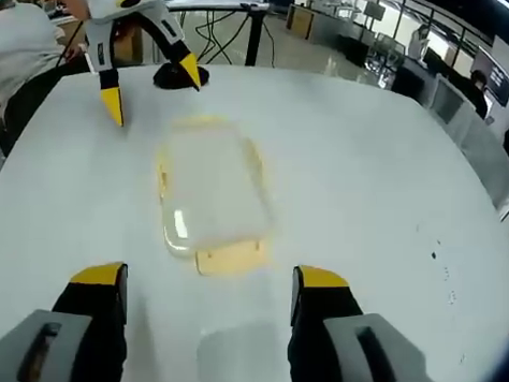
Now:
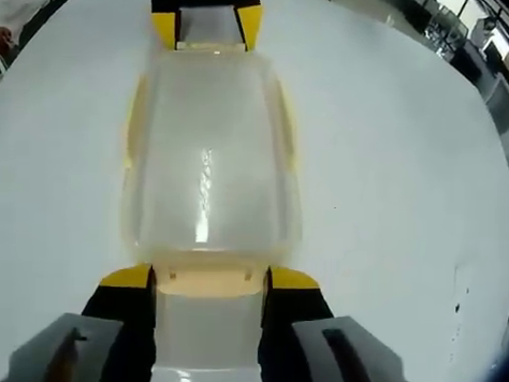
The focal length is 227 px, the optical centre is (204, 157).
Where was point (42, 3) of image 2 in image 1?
[26, 78]
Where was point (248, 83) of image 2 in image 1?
[226, 140]
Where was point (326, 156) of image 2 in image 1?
[288, 176]
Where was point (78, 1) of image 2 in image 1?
[71, 81]
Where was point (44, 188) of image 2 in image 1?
[89, 226]
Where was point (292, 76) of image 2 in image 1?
[254, 132]
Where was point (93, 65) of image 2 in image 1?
[108, 136]
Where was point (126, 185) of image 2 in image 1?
[160, 214]
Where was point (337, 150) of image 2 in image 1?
[294, 172]
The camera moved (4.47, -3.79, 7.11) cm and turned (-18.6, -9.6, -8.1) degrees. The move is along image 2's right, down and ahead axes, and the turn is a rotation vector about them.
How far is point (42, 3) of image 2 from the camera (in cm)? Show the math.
Match in image 1: (26, 78)
Lens distortion: too large to triangulate
Depth by eye ≈ 43.0 cm
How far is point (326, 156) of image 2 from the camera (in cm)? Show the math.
Match in image 1: (288, 176)
Lens distortion: too large to triangulate
Depth by eye ≈ 15.6 cm
